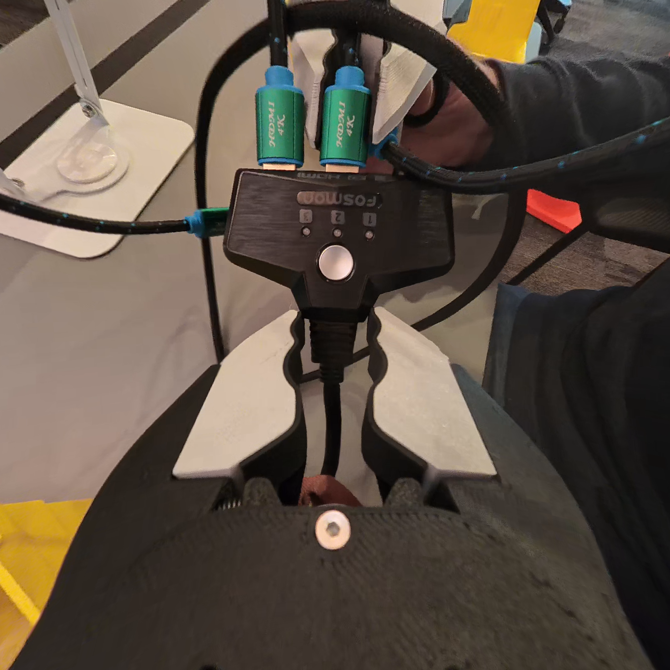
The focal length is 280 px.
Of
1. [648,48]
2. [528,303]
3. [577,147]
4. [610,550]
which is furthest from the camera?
[648,48]

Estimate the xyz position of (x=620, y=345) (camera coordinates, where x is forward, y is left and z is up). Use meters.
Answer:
(0.239, -0.243, -0.009)

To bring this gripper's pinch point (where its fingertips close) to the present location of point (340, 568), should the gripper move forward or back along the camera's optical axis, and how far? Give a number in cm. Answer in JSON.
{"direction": "back", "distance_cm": 9.8}

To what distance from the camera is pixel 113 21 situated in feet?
1.479

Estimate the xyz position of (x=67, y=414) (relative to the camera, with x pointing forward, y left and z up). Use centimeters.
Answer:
(24.1, 23.0, -6.8)

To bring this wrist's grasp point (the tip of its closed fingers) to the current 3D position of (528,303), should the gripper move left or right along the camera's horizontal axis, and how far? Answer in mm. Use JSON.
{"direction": "right", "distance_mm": 243}

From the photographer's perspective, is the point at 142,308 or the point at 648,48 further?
the point at 648,48

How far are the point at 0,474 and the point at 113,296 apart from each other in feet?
0.544

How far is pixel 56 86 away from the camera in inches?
15.28

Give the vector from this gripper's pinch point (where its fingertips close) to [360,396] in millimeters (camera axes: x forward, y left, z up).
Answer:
(118, -24, -68)

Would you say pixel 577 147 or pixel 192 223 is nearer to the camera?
pixel 192 223

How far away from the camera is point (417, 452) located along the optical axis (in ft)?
0.215

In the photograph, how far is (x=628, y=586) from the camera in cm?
19.9

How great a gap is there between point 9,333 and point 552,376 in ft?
1.710

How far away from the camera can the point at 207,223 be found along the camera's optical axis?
0.491ft

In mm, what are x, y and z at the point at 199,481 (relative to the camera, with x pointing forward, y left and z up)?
(60, 29, -32)

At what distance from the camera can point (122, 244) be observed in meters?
0.305

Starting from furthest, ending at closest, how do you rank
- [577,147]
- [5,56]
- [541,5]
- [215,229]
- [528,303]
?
[541,5], [5,56], [528,303], [577,147], [215,229]

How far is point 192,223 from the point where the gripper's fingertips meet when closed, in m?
0.096

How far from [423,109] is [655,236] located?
0.901 ft

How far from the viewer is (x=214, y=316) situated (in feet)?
0.889

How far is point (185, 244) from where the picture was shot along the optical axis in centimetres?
30.9

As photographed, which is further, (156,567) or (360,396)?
(360,396)

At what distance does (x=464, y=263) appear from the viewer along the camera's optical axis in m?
0.318

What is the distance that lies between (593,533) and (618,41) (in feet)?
10.784

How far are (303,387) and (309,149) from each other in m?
0.315

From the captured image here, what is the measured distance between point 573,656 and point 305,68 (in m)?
0.183
